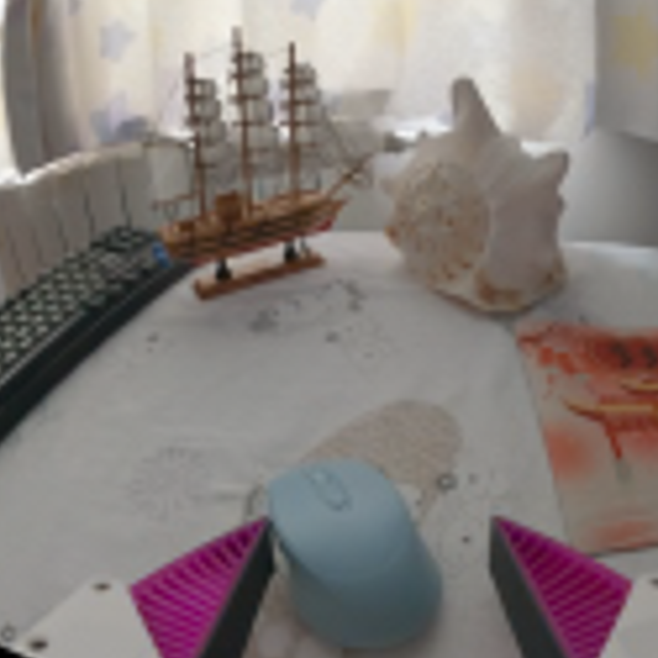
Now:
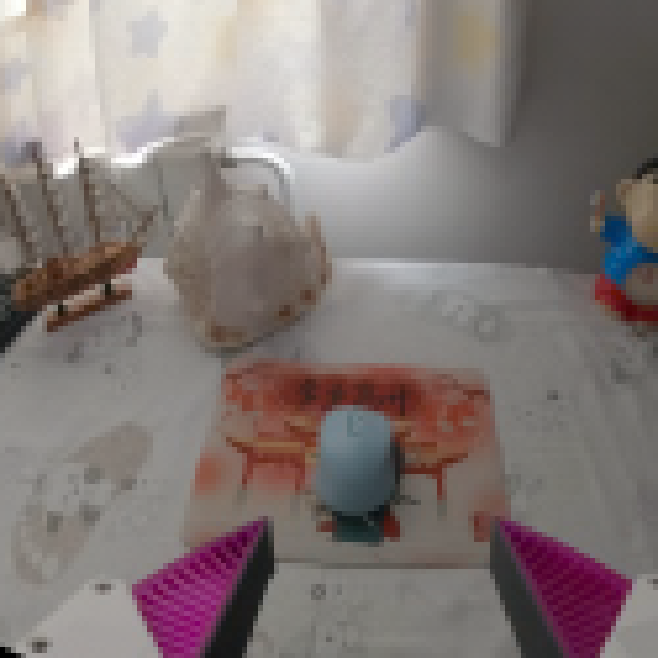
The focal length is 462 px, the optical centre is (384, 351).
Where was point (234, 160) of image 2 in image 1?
[404, 141]
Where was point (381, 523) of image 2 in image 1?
out of view
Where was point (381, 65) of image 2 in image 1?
[578, 49]
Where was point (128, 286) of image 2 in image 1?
[316, 254]
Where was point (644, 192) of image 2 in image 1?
out of view
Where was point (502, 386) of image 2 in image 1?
out of view
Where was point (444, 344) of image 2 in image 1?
out of view
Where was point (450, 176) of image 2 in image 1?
[616, 176]
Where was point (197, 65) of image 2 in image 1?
[355, 41]
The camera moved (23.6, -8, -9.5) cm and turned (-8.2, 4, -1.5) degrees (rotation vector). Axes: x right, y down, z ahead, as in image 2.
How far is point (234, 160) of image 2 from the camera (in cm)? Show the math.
Match in image 1: (404, 141)
Lens distortion: too large to triangulate
Depth by eye ~ 67.3 cm
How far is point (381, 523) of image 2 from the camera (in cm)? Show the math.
Match in image 1: out of view, so can't triangulate
Depth by eye ~ 34.2 cm
